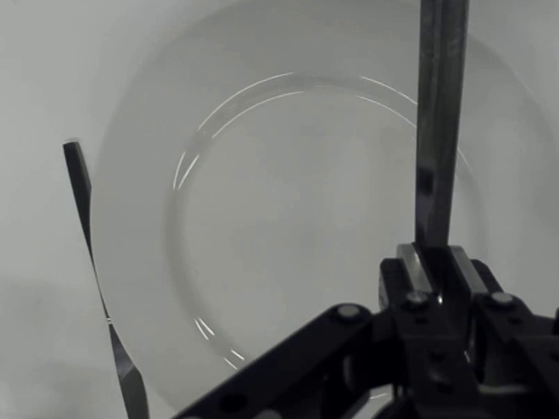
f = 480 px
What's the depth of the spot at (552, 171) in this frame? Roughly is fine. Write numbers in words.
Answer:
Twenty centimetres
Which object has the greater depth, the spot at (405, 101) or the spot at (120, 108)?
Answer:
The spot at (120, 108)
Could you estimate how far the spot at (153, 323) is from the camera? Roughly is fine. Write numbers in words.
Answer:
Twenty-nine centimetres
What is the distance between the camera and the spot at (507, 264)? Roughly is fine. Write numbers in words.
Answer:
Twenty-two centimetres
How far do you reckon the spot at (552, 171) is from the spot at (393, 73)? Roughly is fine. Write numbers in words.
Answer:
Nine centimetres
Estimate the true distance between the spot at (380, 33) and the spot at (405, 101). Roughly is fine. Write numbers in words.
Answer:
Three centimetres
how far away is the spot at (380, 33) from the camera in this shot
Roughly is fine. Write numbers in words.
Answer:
Twenty-three centimetres
